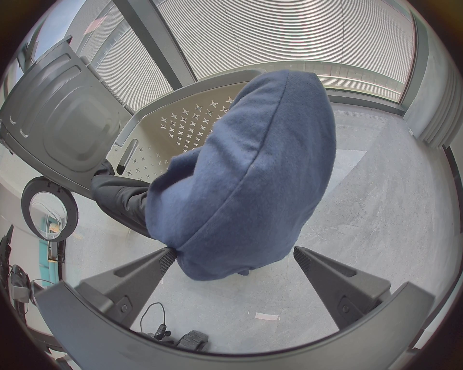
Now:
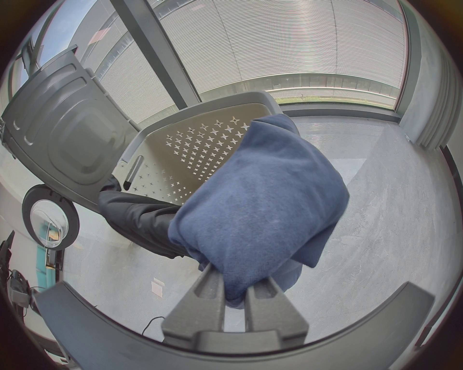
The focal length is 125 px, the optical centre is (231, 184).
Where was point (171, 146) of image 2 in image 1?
[166, 129]
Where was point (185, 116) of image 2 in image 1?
[179, 97]
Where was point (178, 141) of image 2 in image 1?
[172, 123]
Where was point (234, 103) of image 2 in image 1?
[229, 81]
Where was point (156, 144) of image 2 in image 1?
[151, 127]
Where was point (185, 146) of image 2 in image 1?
[180, 128]
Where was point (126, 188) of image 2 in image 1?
[120, 173]
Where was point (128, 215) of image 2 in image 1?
[118, 198]
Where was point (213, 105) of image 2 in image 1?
[207, 84]
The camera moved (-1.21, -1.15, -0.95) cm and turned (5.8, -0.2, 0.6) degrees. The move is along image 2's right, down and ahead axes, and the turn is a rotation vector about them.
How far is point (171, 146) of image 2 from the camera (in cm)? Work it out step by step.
In image 1: (166, 129)
Lens distortion: too large to triangulate
Depth by eye ≈ 36.0 cm
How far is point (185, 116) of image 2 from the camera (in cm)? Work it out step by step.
In image 1: (179, 97)
Lens distortion: too large to triangulate
Depth by eye ≈ 27.1 cm
